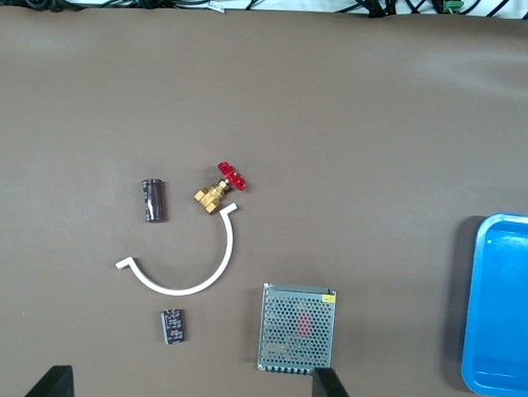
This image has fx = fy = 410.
**Question:** Suppose the red valve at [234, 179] leans over sideways onto the white curved bracket. Which side of the red valve should be propped, right or left, camera's view?
**Answer:** left

**Question:** Which way should the gripper move sideways to bump into the white curved bracket, right or left, from the camera's view?
**Answer:** left

**Question:** Suppose you tipped the photo onto its side so its top edge faced right. Which of the red valve or the white curved bracket would sit nearer the left edge?
**Answer:** the white curved bracket

